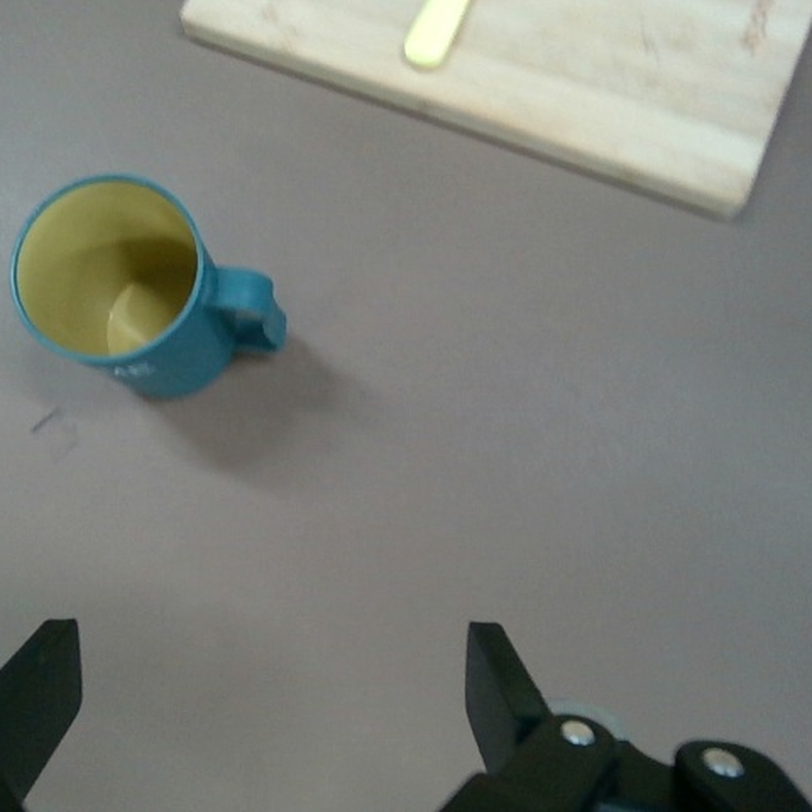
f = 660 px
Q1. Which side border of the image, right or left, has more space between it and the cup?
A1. right

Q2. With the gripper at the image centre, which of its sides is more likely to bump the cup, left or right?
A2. left

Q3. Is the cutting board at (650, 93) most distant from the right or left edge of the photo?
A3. left

